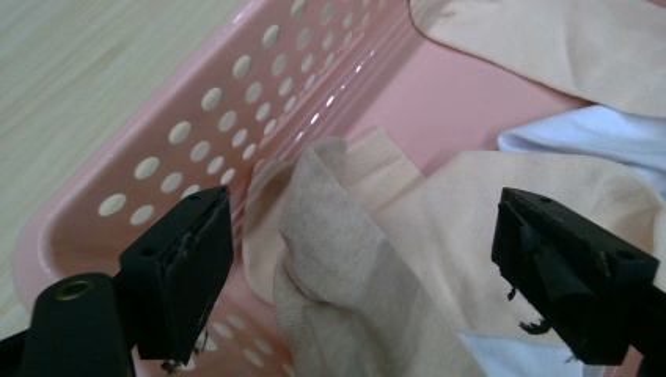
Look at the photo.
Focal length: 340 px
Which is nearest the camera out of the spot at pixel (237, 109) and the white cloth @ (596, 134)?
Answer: spot at pixel (237, 109)
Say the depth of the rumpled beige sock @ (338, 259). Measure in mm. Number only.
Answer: 115
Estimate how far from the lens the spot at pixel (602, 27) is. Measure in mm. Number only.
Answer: 189
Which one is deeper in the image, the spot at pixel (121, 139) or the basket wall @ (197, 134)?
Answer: basket wall @ (197, 134)
